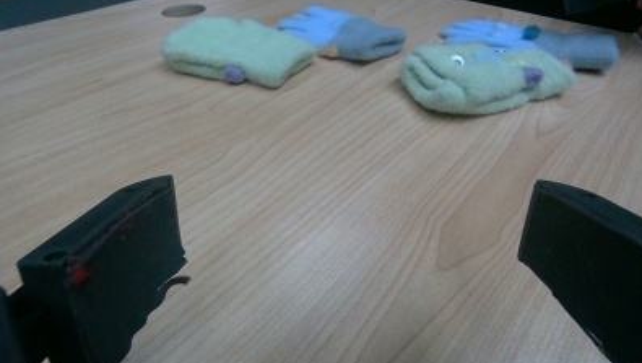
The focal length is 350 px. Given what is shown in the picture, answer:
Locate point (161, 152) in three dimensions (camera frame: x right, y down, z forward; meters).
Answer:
(-0.093, -0.017, 0.205)

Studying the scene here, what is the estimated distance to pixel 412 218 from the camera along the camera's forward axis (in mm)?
166

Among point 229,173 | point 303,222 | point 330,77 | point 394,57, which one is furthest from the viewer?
point 394,57

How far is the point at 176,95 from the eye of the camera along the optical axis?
25.6 cm

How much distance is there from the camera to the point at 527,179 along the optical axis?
0.613 feet

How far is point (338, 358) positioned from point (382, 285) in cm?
3.4

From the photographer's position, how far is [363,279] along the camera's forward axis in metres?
0.14

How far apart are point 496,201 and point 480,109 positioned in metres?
0.08

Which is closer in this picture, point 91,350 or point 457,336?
point 91,350

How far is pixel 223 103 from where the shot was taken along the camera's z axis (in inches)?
9.69

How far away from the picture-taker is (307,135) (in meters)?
0.22

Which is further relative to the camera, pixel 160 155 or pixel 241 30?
pixel 241 30

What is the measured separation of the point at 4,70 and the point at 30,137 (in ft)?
0.41

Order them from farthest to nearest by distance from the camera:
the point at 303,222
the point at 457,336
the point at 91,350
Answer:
1. the point at 303,222
2. the point at 457,336
3. the point at 91,350

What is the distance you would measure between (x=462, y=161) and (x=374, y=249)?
83 mm

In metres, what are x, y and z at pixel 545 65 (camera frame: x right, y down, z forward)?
(0.158, -0.082, 0.248)

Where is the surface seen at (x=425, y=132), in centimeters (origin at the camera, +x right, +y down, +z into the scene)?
(6.4, -3.0, 21.9)

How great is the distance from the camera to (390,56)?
305 millimetres

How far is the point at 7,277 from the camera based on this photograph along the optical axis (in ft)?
0.46

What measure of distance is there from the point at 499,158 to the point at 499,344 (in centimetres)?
11.1

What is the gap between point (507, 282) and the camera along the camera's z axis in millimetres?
141

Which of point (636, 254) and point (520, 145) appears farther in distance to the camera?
point (520, 145)

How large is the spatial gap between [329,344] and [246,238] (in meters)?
0.06
